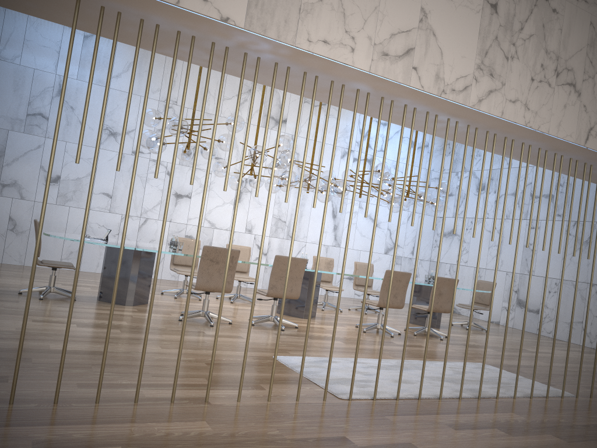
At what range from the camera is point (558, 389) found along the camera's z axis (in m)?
5.70

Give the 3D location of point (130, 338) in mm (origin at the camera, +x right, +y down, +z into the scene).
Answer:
(-1674, 1144, 5163)

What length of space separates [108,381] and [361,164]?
10440 mm

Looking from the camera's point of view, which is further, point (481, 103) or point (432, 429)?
point (481, 103)

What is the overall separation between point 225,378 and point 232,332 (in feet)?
6.63

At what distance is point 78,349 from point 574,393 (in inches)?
202

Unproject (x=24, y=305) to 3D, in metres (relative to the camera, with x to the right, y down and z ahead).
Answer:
(-3.19, 0.95, 6.02)

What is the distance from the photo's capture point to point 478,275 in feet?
42.3

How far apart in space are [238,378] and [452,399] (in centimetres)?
193

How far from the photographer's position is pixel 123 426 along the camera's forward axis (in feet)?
9.72

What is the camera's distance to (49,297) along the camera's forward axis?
6.86 metres

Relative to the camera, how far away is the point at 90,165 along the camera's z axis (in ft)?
34.0

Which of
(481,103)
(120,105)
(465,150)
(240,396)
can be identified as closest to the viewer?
(240,396)

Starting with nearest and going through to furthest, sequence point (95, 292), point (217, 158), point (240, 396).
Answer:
1. point (240, 396)
2. point (95, 292)
3. point (217, 158)

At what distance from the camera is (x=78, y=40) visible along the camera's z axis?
401 inches

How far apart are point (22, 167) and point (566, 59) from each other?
9234mm

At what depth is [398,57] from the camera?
3.91 m

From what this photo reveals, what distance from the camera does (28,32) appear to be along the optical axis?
980 cm

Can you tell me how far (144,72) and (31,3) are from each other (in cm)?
769

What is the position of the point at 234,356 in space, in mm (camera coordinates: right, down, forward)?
(-629, 1294, 5045)

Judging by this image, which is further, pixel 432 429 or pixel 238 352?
pixel 238 352

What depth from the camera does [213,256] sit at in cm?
652

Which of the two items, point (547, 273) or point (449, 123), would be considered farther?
point (547, 273)
